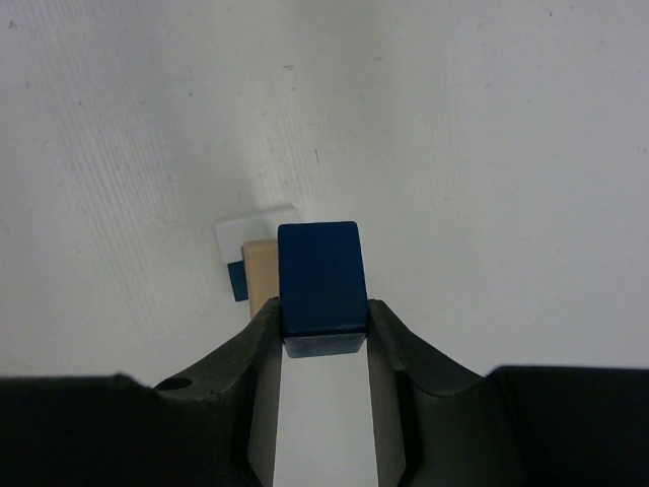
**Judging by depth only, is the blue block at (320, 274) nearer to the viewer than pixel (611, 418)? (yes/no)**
No.

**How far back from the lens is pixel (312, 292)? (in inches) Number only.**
5.2

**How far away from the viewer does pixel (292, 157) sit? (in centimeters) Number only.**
28.2

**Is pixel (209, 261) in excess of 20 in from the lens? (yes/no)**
No.

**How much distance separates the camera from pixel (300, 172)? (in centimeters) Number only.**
28.7

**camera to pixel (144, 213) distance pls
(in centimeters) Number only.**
26.7

